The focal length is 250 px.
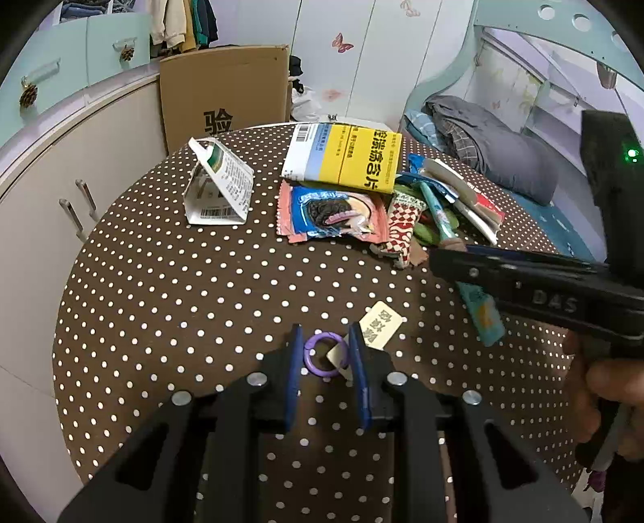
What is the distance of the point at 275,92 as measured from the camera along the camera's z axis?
2.235 feet

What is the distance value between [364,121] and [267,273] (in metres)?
1.580

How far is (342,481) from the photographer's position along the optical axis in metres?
0.081

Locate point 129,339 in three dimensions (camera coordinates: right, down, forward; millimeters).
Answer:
(-113, 44, 107)

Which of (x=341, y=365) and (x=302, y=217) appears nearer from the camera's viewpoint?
(x=341, y=365)

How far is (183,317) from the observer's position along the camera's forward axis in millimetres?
125

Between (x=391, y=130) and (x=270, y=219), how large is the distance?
1526 millimetres

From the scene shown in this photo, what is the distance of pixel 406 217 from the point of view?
18.0 centimetres

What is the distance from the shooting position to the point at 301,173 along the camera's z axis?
0.642 ft

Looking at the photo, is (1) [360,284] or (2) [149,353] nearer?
(2) [149,353]

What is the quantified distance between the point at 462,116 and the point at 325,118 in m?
0.806

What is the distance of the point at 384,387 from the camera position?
0.071 meters

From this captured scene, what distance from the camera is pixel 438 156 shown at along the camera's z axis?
0.348m

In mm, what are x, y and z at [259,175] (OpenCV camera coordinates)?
(-61, -84, 227)

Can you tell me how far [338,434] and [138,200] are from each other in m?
0.247

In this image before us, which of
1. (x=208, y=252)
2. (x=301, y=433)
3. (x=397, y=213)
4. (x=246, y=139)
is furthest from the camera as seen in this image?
(x=246, y=139)

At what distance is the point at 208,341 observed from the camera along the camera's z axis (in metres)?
0.119

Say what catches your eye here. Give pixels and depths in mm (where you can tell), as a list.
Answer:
- barcode [219, 189]
- red-and-white checkered snack packet [403, 225]: 177 mm
- small purple plastic ring [325, 355]
